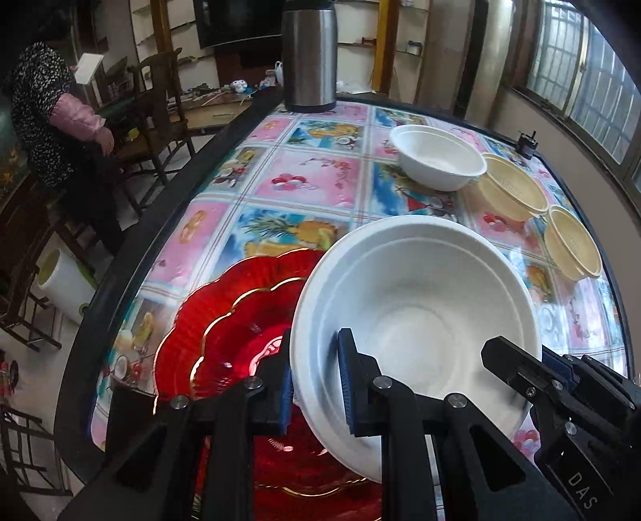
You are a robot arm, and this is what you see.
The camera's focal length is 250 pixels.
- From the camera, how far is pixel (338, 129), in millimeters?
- ~416 mm.
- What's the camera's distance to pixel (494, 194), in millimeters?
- ~271 mm.
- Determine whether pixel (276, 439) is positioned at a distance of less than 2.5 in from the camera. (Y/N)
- N.
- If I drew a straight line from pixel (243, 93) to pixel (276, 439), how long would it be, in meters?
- ~2.532 m.
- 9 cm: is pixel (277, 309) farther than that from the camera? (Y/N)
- Y.
